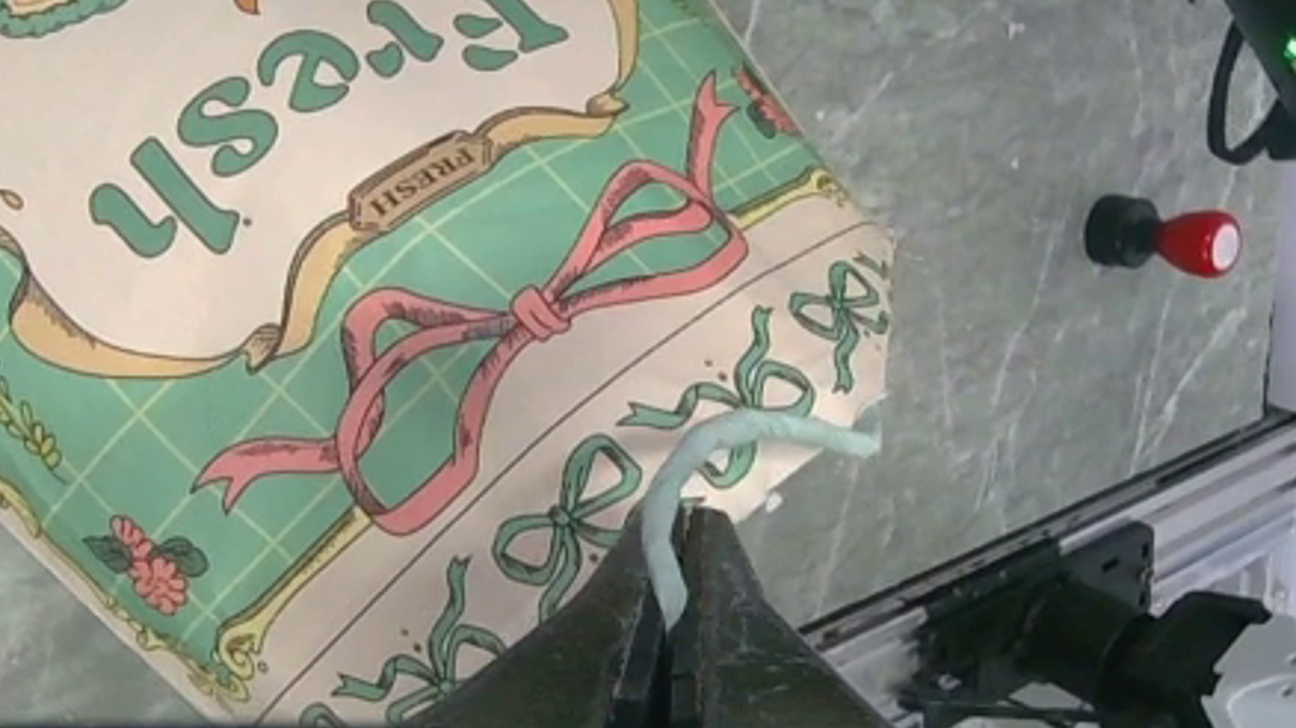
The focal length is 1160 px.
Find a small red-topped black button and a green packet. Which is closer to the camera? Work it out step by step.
Small red-topped black button: at (1125, 238), depth ≈ 63.8 cm
Green packet: at (303, 199), depth ≈ 17.9 cm
Depths: 17.9 < 63.8
Closer to the camera: green packet
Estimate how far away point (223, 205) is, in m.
0.18
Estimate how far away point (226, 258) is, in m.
0.18
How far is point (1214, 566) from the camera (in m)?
0.81
